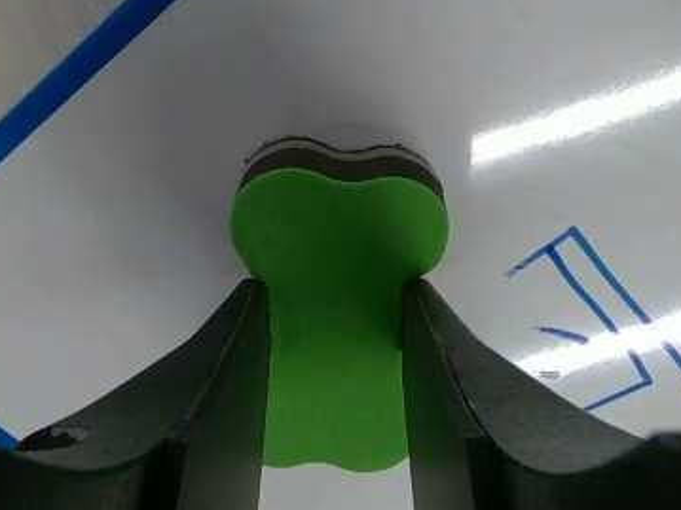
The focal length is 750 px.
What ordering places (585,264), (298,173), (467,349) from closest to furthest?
(467,349), (298,173), (585,264)

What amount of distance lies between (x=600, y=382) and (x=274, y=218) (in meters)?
0.090

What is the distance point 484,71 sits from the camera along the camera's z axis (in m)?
0.136

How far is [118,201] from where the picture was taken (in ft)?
0.507

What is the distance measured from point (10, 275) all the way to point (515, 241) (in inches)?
4.36

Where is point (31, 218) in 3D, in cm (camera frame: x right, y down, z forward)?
(-6.6, -0.8, 15.8)

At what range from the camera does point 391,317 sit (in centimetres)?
14.7

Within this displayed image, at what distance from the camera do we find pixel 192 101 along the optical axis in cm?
14.2

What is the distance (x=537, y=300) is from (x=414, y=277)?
37 mm

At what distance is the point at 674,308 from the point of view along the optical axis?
162mm

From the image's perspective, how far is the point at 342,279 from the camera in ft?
0.467

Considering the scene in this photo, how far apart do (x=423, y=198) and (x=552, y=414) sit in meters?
0.060

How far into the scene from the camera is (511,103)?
0.457 ft

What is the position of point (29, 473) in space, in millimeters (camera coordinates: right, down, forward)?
(-17, 12, 42)

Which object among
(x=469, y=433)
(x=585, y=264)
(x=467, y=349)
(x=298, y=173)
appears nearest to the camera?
(x=469, y=433)

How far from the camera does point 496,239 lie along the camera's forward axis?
6.11 inches

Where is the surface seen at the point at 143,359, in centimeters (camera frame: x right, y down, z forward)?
(-4.6, 2.4, 17.7)

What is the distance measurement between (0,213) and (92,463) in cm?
11.1

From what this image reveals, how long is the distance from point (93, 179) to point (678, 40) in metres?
0.116

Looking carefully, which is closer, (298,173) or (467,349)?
(467,349)

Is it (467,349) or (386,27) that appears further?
(386,27)

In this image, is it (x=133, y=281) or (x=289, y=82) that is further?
(x=133, y=281)

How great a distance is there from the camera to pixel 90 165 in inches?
5.93
